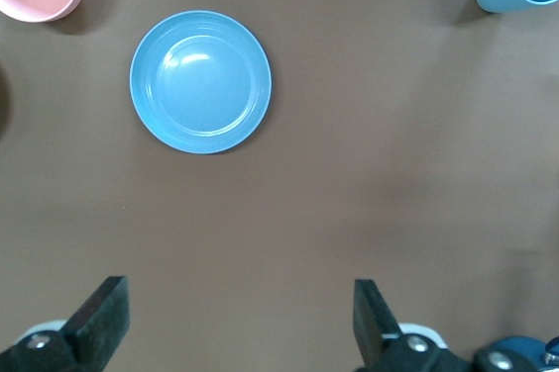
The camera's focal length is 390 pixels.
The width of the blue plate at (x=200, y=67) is 200 mm.
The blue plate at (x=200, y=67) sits 557 mm from the camera.
